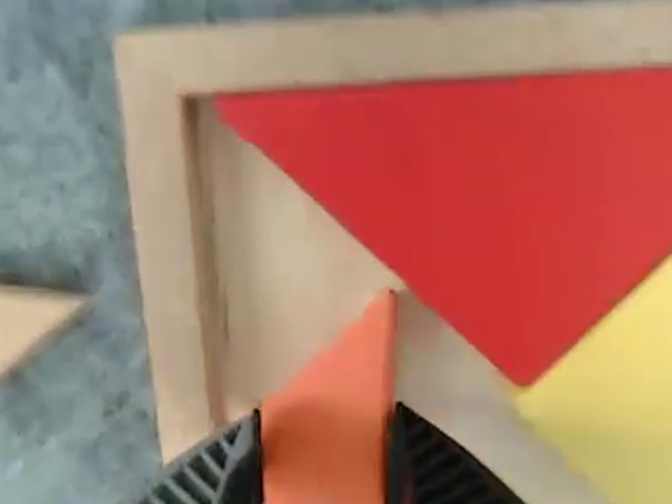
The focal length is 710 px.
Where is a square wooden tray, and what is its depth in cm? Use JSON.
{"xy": [252, 274], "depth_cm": 13.0}
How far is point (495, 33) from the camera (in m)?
0.112
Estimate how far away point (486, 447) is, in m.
0.137
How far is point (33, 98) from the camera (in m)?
0.124
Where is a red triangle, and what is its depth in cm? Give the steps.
Location: (522, 201)
Edge pixels: (530, 76), (548, 366)
Size in the image = √((548 - 530)² + (366 - 76)²) = 291 px
Actual size ≈ 4.8 cm
Depth = focal length × actual size / size in the image = 710 × 4.8 / 291 = 11.7 cm
